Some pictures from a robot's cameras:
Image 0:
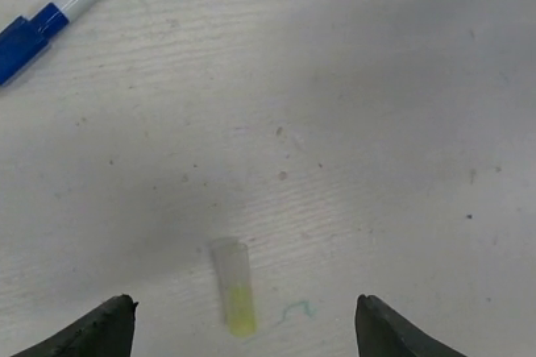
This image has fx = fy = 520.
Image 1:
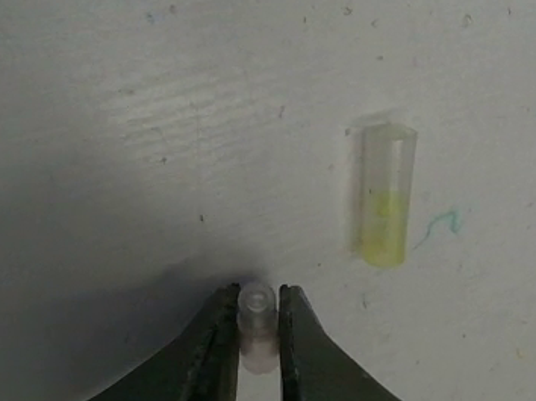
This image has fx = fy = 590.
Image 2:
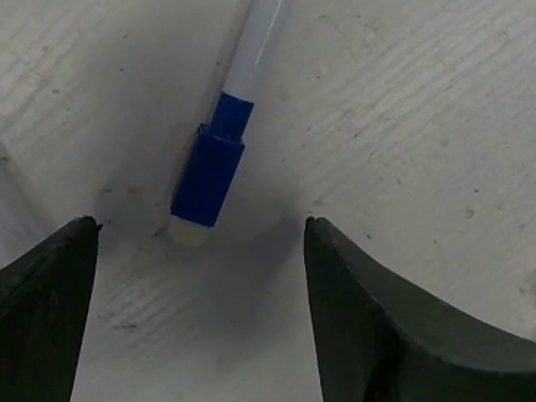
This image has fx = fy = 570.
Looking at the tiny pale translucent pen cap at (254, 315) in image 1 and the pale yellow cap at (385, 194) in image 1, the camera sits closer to the tiny pale translucent pen cap.
